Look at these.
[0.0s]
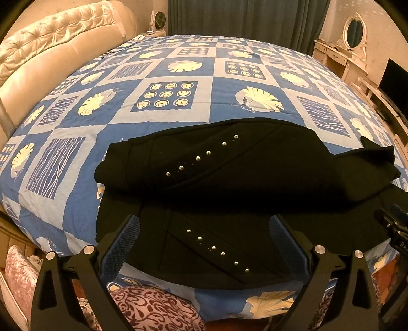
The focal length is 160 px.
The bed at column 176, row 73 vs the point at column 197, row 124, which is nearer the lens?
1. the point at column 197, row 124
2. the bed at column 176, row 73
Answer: 1.
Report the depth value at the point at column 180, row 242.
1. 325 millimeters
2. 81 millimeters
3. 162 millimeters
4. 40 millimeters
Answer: 3.
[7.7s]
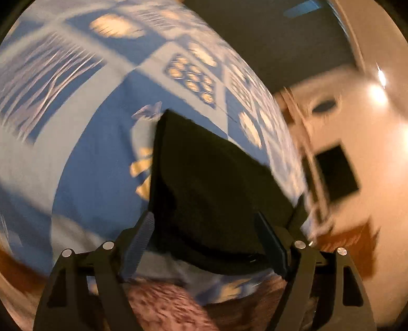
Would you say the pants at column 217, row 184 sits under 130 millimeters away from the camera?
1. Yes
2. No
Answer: 2.
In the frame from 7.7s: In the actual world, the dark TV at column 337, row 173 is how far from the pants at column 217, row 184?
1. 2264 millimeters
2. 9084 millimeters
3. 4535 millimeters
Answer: 1.
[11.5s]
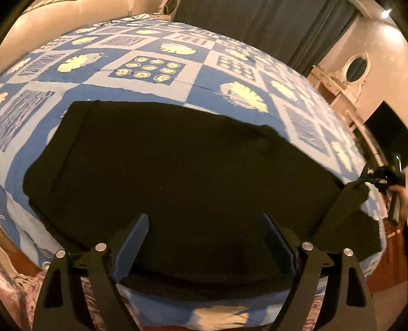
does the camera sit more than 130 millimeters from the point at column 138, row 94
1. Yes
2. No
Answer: 1.
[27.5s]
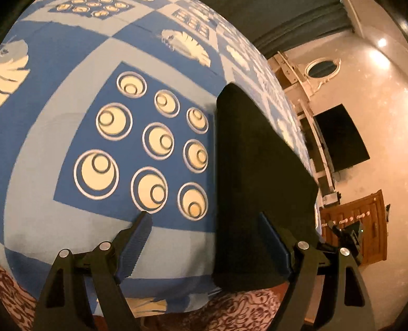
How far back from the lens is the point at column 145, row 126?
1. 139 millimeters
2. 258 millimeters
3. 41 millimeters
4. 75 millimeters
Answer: 1.
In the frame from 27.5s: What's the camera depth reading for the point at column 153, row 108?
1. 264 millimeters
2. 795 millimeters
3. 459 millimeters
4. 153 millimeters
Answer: 4.
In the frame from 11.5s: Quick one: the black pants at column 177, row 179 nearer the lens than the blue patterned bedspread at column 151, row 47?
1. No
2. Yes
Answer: 2.
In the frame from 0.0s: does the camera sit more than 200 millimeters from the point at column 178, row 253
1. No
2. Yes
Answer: 1.
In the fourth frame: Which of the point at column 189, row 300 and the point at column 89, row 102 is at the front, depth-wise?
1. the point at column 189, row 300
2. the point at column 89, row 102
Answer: 2.
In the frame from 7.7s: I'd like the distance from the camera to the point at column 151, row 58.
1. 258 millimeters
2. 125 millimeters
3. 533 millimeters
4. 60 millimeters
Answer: 1.
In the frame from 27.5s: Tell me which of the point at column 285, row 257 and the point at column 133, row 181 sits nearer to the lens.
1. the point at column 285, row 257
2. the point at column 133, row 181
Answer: 1.
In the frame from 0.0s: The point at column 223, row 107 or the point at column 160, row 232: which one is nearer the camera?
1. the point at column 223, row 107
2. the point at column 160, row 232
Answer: 2.
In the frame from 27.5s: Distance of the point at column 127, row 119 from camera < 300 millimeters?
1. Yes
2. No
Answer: 1.
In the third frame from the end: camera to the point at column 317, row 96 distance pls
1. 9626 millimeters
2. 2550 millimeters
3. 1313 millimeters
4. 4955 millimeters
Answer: 2.
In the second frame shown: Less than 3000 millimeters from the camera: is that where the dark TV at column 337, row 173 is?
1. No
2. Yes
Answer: 2.
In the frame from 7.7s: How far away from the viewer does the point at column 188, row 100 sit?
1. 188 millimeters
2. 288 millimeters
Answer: 2.
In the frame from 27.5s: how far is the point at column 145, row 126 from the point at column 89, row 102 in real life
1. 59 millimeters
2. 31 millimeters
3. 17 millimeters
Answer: 1.
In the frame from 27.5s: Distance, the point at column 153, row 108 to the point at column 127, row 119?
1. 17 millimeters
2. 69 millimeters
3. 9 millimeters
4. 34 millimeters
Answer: 4.
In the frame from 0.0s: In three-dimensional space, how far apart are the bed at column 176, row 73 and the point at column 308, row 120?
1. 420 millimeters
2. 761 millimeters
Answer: 1.
